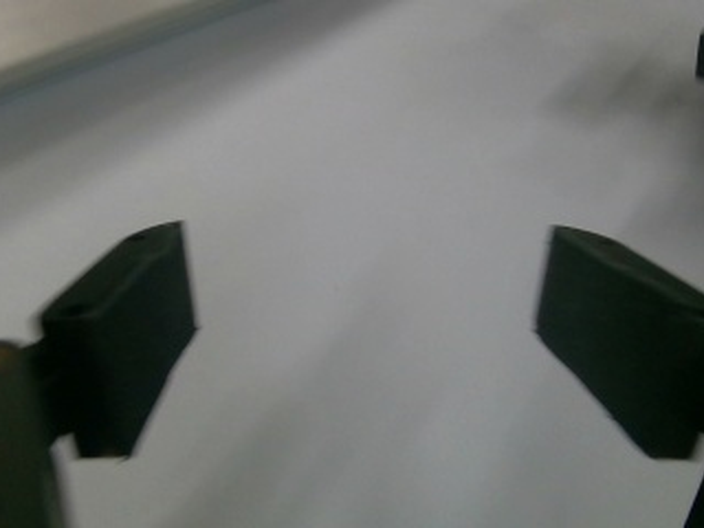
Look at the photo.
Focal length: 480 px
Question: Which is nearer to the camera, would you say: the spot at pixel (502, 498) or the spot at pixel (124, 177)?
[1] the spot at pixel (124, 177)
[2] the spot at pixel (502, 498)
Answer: 2

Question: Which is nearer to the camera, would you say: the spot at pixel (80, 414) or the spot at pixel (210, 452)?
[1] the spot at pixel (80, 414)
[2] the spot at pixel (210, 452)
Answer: 1

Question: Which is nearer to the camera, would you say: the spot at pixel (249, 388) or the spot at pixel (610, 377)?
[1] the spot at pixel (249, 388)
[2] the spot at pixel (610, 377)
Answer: 2

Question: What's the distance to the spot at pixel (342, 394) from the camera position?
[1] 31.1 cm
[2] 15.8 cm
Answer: 2

